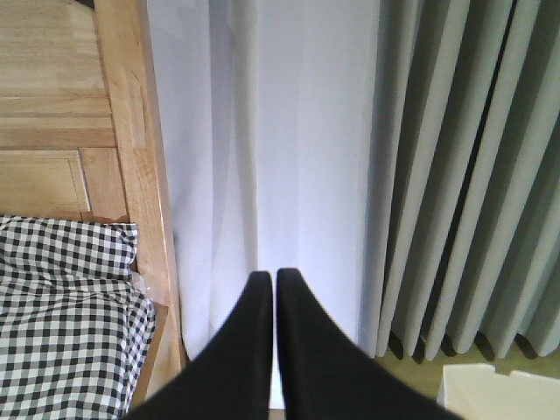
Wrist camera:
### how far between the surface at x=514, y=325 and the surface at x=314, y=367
roughly 133.2cm

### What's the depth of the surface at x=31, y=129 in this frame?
roughly 71.5cm

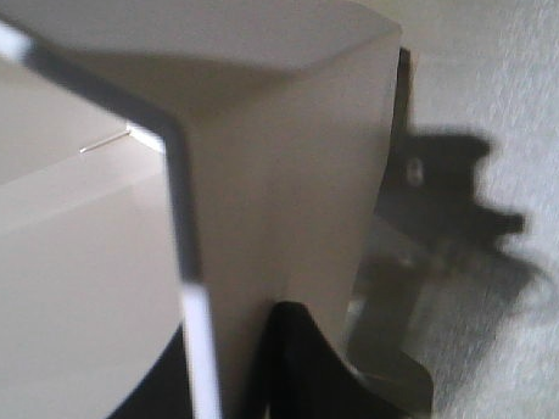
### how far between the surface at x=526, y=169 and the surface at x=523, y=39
roughly 13.4cm

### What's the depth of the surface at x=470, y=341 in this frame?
roughly 67.0cm

